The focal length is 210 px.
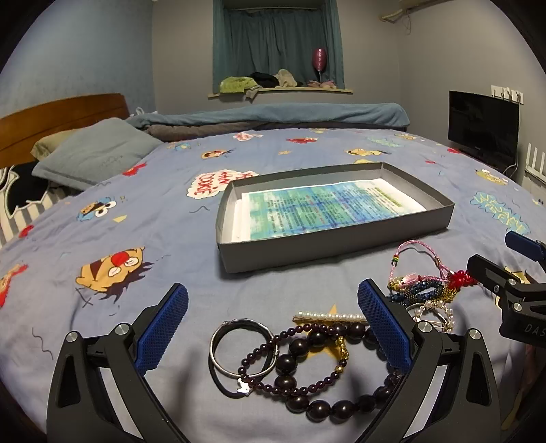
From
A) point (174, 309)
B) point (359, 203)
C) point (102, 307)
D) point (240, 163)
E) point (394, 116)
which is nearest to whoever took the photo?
point (174, 309)

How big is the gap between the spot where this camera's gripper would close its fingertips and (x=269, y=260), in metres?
0.063

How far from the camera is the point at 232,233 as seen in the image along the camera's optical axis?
10.38 inches

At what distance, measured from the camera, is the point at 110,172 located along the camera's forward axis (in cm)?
55.0

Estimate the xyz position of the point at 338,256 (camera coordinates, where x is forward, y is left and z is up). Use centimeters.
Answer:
(20.4, -6.6, -3.1)

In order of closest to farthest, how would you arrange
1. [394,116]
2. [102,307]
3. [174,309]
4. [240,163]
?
[174,309], [102,307], [240,163], [394,116]

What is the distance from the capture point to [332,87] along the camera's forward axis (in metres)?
1.997

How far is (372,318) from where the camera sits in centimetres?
8.6

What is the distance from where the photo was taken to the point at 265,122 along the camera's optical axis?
1099 mm

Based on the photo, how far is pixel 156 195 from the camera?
397mm

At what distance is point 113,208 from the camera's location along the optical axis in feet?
1.185

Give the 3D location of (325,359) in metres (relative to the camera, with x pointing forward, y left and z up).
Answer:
(0.123, -0.037, -0.094)

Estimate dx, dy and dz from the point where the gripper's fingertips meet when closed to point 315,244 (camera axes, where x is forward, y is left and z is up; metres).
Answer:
(0.059, -0.039, 0.017)

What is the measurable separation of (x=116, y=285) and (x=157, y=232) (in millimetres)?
115

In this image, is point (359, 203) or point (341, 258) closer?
point (341, 258)

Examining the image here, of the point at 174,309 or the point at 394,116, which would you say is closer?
the point at 174,309

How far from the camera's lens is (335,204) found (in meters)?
0.302

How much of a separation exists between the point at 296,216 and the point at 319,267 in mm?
106

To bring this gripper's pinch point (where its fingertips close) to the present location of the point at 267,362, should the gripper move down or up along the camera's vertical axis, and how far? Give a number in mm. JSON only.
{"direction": "down", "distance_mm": 60}

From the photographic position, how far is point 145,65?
1451 mm

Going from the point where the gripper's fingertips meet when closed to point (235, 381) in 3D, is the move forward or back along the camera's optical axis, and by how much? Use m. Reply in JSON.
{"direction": "back", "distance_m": 0.019}

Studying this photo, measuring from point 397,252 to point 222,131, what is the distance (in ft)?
3.678

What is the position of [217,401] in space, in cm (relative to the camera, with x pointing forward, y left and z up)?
(9.8, 3.7, -11.6)

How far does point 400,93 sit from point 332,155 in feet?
7.810

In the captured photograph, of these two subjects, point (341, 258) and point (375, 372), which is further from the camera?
point (341, 258)

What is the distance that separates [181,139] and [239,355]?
47.93 inches

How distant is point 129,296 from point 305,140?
765 mm
